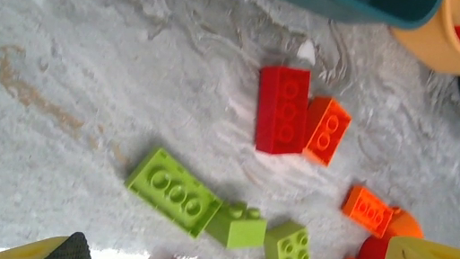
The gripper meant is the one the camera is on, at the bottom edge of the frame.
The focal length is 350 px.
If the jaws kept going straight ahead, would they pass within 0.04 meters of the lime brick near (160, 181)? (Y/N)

N

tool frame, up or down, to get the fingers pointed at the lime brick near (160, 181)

down

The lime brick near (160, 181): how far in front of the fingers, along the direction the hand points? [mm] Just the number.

118

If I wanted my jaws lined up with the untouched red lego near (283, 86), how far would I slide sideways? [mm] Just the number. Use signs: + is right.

+36

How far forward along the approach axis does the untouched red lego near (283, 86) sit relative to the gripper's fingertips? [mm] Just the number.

173

